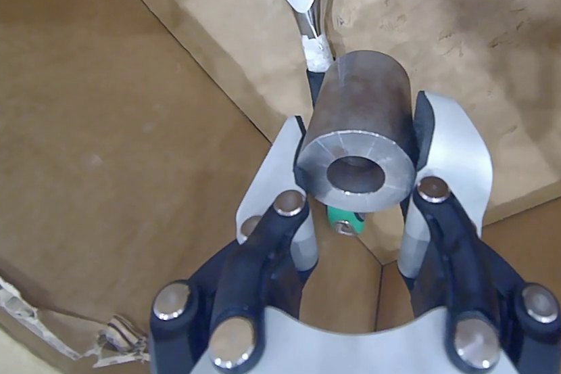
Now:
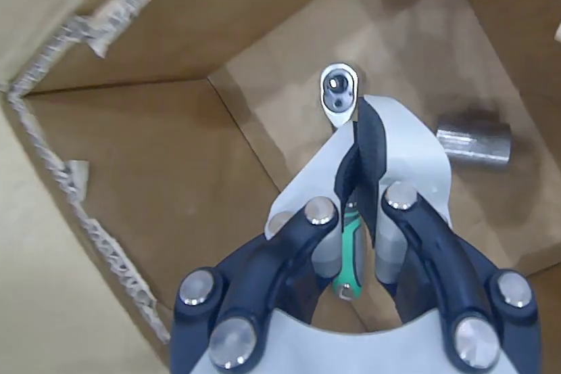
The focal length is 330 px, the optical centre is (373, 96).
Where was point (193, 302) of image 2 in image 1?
on the gripper
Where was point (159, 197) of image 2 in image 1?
[27, 149]
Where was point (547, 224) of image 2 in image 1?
out of view
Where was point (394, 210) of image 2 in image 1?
on the gripper
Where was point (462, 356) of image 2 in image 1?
on the gripper
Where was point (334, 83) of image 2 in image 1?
out of view
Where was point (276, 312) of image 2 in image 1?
on the gripper
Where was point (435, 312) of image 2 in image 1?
on the gripper
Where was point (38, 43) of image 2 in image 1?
out of view
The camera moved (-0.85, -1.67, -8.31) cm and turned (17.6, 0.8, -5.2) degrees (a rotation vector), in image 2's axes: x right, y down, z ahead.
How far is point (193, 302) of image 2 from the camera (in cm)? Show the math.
In image 1: it moves with the camera, so can't triangulate
Depth ≈ 6.2 cm
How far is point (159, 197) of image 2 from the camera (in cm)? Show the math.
In image 1: (27, 149)
Lens distortion: too large to triangulate
Depth ≈ 18.5 cm
